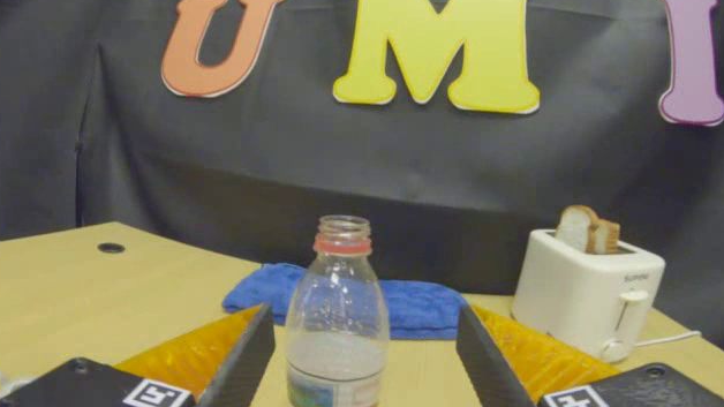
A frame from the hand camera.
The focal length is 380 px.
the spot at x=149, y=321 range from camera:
414 millimetres.
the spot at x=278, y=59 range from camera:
692 millimetres.
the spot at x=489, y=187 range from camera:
576 millimetres.
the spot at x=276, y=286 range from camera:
529 millimetres.
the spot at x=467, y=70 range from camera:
561 millimetres.
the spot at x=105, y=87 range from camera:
888 millimetres.
